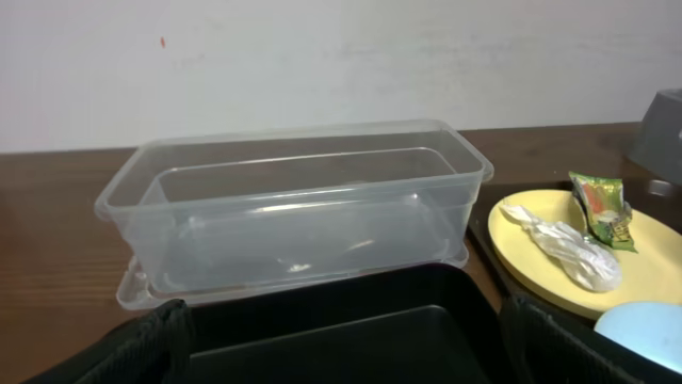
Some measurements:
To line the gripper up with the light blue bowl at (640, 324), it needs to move 20 centimetres right.
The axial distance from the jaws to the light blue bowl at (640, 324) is 10 centimetres.
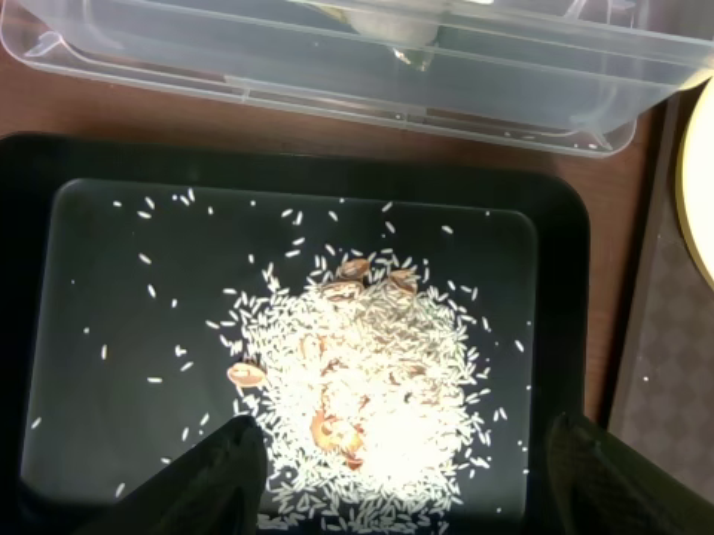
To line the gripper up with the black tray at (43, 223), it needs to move 18 centimetres left.
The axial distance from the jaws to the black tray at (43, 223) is 15 centimetres.
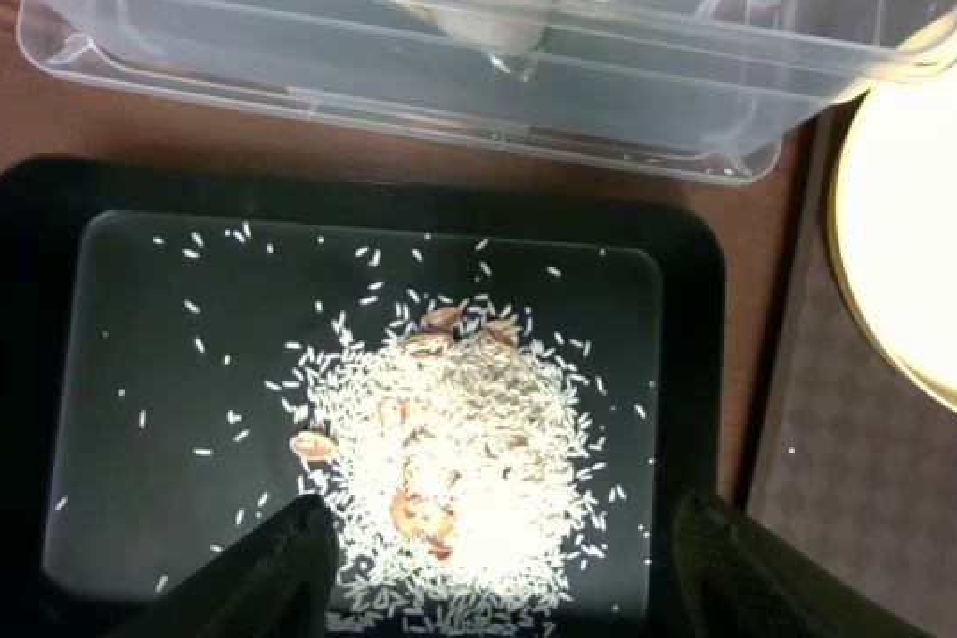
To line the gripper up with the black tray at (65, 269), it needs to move 18 centimetres left.
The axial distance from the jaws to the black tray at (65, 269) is 15 centimetres.
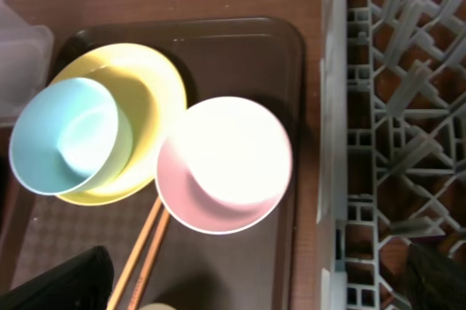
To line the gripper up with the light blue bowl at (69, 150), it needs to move 21 centimetres left.
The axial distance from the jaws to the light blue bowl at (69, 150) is 23 centimetres.
